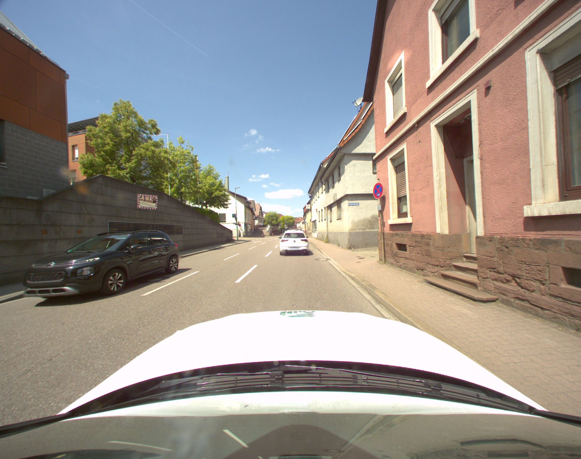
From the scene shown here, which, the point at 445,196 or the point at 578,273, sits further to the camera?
the point at 445,196

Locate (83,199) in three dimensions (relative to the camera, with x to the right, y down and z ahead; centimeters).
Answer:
(-906, -121, 931)

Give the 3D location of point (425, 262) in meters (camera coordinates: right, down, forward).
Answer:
(3.35, 0.86, 5.58)

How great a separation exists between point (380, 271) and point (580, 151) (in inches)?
179

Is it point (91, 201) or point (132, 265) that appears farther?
point (91, 201)

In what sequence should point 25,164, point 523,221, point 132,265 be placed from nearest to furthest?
point 523,221 < point 132,265 < point 25,164

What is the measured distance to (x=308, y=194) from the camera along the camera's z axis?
3572 centimetres

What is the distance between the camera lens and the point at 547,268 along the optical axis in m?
2.88

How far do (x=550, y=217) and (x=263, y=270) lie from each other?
23.5ft

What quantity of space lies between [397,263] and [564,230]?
14.8ft

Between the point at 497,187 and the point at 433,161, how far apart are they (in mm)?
1800

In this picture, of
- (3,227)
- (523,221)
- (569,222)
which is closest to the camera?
(569,222)

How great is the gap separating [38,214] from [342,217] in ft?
46.0

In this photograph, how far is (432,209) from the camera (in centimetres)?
524

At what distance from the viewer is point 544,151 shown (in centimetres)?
300

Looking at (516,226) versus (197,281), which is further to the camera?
(197,281)

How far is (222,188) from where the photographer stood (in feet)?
98.1

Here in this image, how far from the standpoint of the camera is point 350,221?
43.6 feet

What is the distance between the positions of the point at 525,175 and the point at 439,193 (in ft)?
6.28

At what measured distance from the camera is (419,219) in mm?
5804

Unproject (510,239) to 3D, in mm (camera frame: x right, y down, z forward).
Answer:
(3328, 170, 3357)

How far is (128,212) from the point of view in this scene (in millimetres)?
11892

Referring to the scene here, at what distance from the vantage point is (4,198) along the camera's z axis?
27.3 feet
